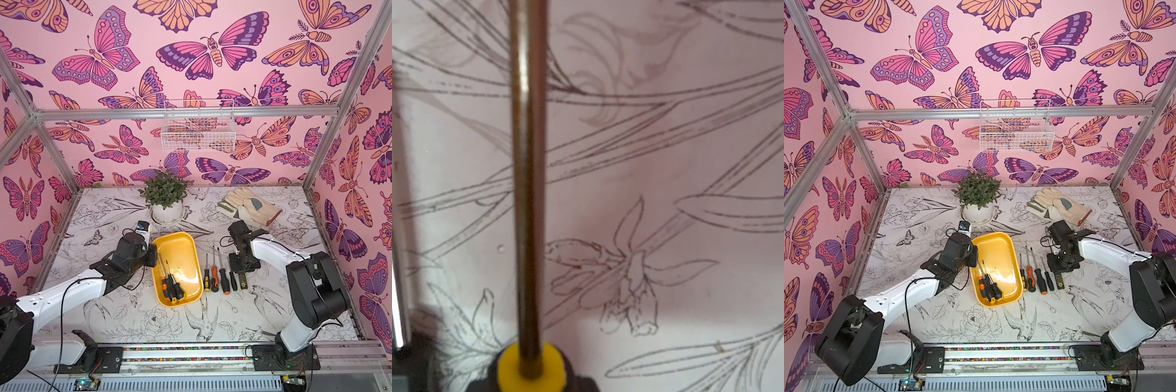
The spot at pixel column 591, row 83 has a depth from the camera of nine centimetres.
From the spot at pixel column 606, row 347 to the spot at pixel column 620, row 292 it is two centimetres.
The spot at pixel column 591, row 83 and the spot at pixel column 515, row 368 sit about six centimetres from each other.
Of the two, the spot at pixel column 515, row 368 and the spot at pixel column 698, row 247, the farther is the spot at pixel column 698, row 247.
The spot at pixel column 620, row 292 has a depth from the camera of eleven centimetres.
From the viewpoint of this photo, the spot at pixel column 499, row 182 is ten centimetres away.
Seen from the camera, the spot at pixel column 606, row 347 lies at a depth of twelve centimetres.
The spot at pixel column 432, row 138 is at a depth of nine centimetres.
